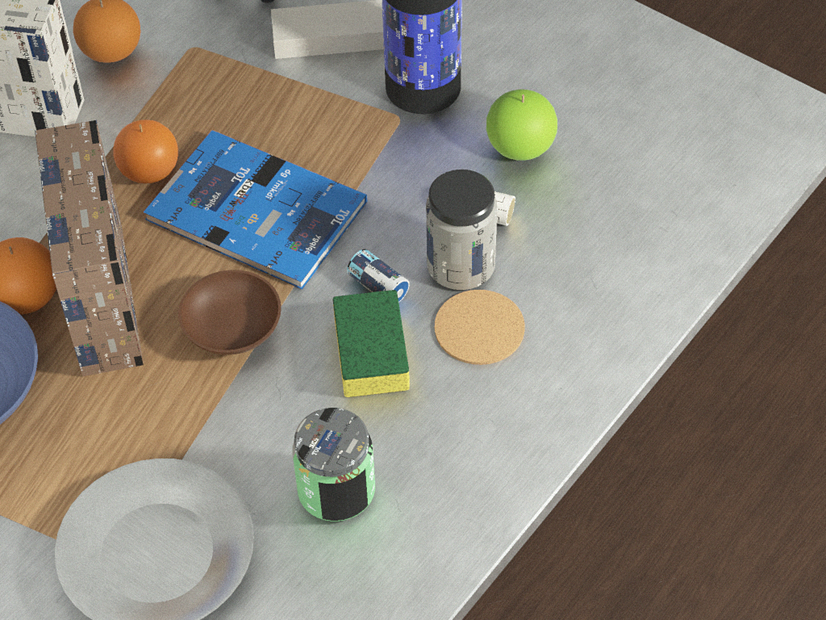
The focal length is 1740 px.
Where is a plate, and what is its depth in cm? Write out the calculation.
Pixel: (154, 542)
Opposite edges: (56, 539), (253, 539)
Apparent span = 253 − 56 = 197 px
Physical span ≈ 18.7 cm
Depth = focal length × physical span / apparent span = 1740 × 18.7 / 197 = 165.2 cm
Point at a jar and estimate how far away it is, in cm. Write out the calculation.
Pixel: (460, 229)
Opposite edges: (461, 169), (461, 289)
Apparent span = 289 − 169 = 120 px
Physical span ≈ 13.1 cm
Depth = focal length × physical span / apparent span = 1740 × 13.1 / 120 = 189.9 cm
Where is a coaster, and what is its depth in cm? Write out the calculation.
Pixel: (479, 327)
Opposite edges: (435, 327), (524, 327)
Apparent span = 524 − 435 = 89 px
Physical span ≈ 9.3 cm
Depth = focal length × physical span / apparent span = 1740 × 9.3 / 89 = 181.8 cm
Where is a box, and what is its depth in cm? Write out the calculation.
Pixel: (88, 248)
Opposite edges: (67, 125), (106, 371)
Apparent span = √((106 − 67)² + (371 − 125)²) = 249 px
Physical span ≈ 25.3 cm
Depth = focal length × physical span / apparent span = 1740 × 25.3 / 249 = 176.8 cm
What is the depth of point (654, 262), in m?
1.869
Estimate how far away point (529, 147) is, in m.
1.914
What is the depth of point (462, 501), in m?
1.696
